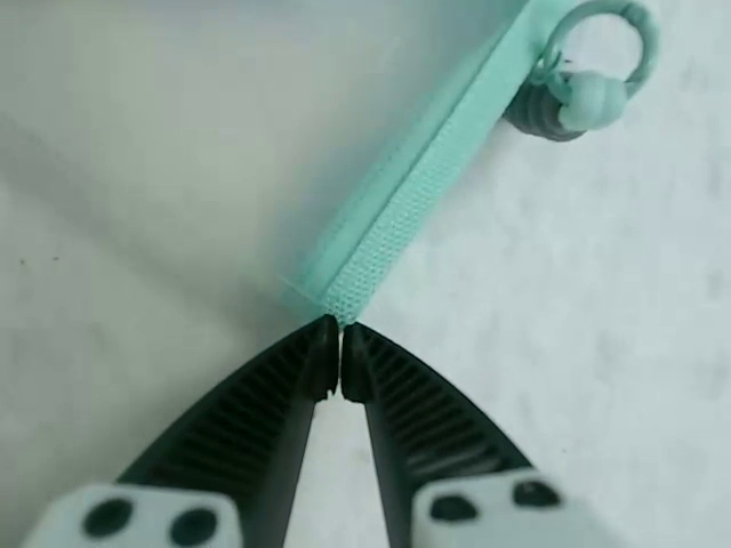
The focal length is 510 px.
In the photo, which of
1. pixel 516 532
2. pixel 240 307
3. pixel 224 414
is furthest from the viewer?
pixel 240 307

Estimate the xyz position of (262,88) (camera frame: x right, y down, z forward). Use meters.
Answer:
(-0.031, -0.052, 0.144)

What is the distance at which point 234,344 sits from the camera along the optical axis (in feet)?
0.45

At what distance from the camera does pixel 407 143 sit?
0.14 meters

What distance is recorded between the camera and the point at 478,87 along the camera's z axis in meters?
0.14

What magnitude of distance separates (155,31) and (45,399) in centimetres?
10.0

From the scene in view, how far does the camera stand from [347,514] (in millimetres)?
138

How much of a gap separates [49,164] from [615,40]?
6.64 inches

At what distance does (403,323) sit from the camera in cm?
14.5

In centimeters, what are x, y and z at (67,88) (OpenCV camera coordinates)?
(-8.0, -4.8, 13.4)

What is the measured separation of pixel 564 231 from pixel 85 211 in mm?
134

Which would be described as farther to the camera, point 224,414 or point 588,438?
point 588,438

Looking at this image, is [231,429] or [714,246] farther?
[714,246]

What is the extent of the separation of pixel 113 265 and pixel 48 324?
0.02 metres

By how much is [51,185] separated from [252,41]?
6.5 centimetres

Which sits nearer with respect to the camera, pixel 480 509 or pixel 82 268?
pixel 480 509

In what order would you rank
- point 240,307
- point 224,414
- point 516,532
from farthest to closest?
point 240,307 > point 224,414 > point 516,532

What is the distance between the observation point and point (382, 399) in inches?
4.02

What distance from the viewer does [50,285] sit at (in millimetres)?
131

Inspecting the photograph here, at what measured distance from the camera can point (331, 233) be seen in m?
0.14

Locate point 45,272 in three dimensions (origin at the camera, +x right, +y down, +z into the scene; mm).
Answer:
(-83, -1, 131)

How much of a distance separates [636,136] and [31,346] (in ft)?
0.60

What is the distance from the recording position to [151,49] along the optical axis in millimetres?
139
